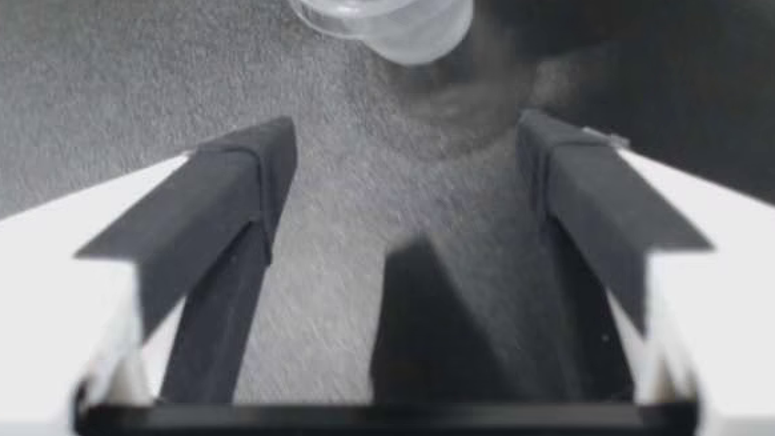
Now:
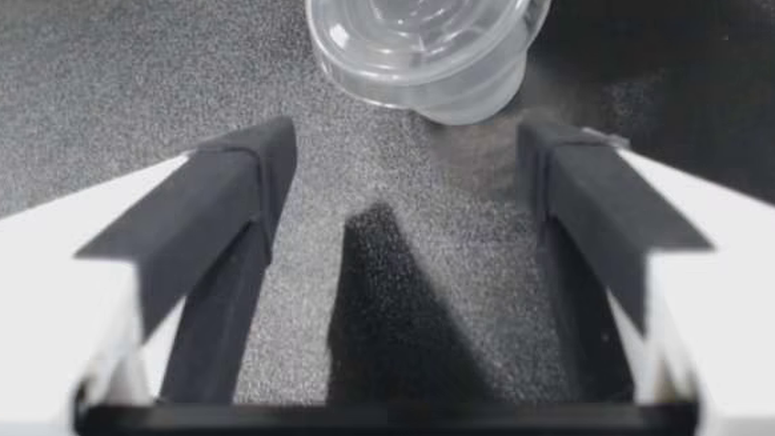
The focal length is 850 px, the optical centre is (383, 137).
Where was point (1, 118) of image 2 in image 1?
[9, 68]
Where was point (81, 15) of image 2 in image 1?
out of view
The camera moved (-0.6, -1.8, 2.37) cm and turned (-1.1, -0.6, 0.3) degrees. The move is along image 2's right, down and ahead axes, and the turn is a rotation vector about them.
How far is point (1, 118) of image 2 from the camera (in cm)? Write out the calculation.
In image 1: (9, 68)
Lens distortion: small
With the camera's turn undone = (9, 68) rotated by (1.1, 0.6, -0.3) degrees = (19, 54)
Parallax in y = 54 - 118 = -64 px
Pixels from centre = 54 - 137 = -83 px
Depth = (focal length · move down - pixels from centre · move ahead) / parallax = (850 · (-1.8) - (-83) · 2.37) / (-64) = (-1530 - (-196.71)) / (-64) = -1333.29 / (-64) = 20.8 cm
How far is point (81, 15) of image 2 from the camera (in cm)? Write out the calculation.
In image 1: out of view, so can't triangulate
Depth ≈ 21.7 cm
